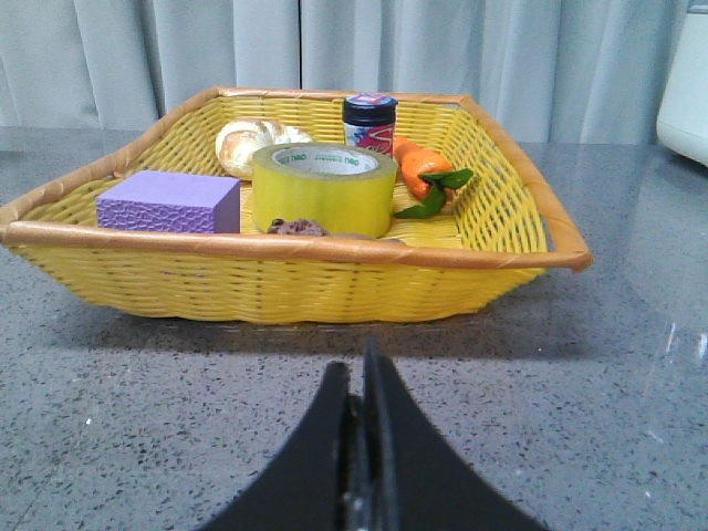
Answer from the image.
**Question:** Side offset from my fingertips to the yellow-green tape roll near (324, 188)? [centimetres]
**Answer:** 2.3 centimetres left

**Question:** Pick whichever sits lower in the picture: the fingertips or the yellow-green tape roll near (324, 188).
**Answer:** the fingertips

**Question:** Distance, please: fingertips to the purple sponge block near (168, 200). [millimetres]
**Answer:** 199 millimetres

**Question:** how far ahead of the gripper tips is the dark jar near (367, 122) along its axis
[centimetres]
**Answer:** 38.3 centimetres

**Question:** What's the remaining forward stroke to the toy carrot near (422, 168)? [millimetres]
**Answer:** 360 millimetres

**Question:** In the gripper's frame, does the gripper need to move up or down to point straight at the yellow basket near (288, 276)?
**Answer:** down

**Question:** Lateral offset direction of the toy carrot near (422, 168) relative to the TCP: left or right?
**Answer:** right

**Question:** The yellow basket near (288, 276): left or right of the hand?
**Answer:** left

